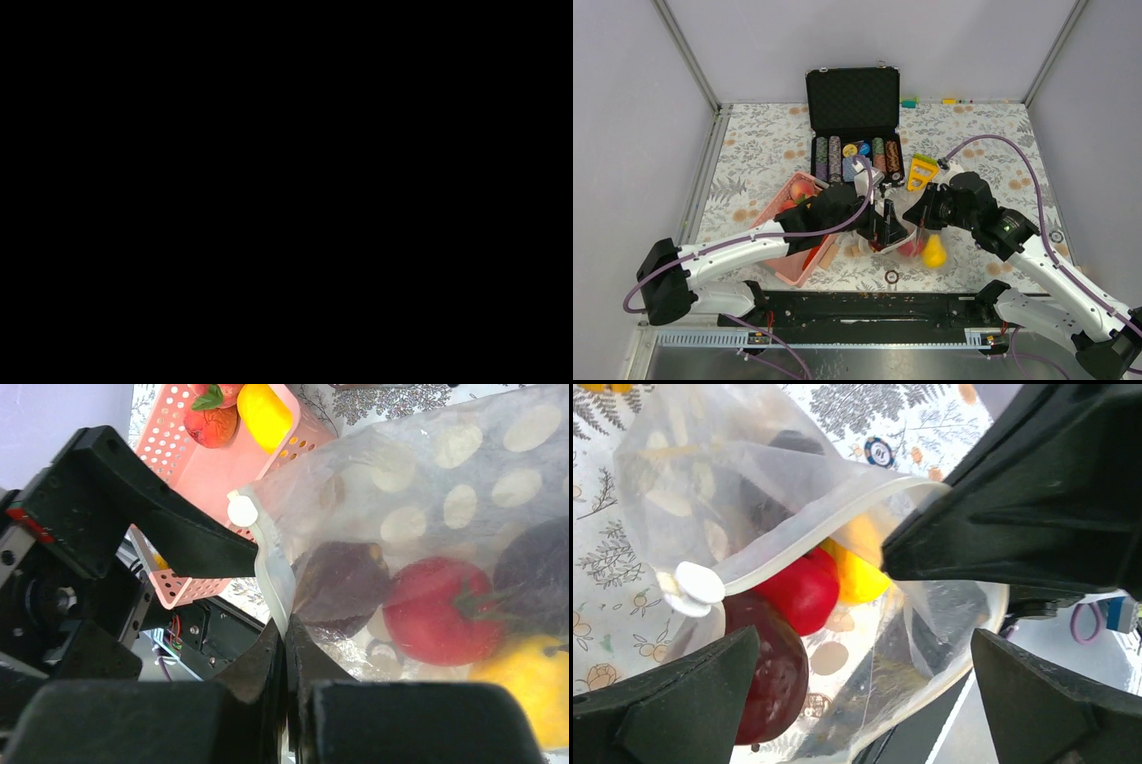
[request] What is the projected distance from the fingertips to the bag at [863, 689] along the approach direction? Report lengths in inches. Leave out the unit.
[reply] 3.1
